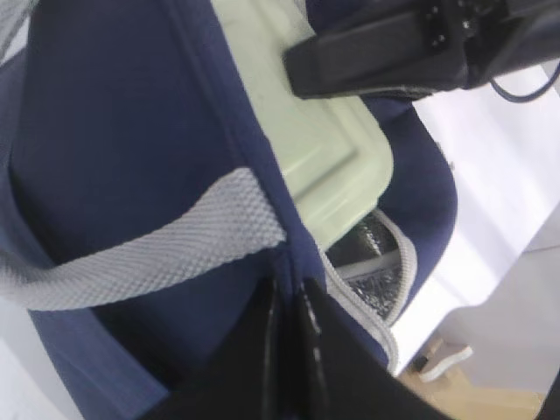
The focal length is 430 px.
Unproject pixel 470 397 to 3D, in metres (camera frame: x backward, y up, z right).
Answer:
(-1.362, -0.635, 0.595)

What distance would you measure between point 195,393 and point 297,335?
34 millimetres

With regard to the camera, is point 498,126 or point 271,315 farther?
point 498,126

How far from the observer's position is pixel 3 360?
24.1cm

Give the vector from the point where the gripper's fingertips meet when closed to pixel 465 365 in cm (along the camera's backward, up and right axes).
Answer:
(-118.9, -48.1, 55.7)

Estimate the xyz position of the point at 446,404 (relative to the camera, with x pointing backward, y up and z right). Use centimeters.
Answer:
(-131.2, -63.2, 50.2)

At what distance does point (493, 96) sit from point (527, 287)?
56.6 cm

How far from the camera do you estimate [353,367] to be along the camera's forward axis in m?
0.075

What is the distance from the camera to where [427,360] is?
4.275 ft

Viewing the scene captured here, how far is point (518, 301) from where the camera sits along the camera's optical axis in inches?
39.26

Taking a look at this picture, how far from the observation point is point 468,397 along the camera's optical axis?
4.456 feet

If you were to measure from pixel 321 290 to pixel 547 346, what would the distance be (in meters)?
1.154

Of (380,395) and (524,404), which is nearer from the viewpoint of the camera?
(380,395)

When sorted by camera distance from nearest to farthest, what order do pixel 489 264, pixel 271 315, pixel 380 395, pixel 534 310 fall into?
1. pixel 380 395
2. pixel 271 315
3. pixel 489 264
4. pixel 534 310

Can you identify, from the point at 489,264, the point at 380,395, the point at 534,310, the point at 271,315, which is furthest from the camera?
the point at 534,310

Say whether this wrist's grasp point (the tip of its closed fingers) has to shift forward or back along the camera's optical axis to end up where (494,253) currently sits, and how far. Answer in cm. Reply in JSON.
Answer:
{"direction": "forward", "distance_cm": 36.1}

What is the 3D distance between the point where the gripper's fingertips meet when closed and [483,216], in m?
0.434

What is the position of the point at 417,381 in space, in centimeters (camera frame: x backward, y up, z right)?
(-128.1, -54.8, 40.5)

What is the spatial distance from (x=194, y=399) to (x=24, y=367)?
0.232m

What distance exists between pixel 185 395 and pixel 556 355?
1.217 metres

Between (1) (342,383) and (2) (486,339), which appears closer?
(1) (342,383)

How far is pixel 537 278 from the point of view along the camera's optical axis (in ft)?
3.016

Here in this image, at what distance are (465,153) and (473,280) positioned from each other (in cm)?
15.0

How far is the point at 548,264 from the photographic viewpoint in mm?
878

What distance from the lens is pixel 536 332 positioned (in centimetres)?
102.0

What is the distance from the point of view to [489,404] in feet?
4.562

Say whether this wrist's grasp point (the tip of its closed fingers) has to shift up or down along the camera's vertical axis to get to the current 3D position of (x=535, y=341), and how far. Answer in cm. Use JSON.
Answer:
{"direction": "down", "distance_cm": 31.9}
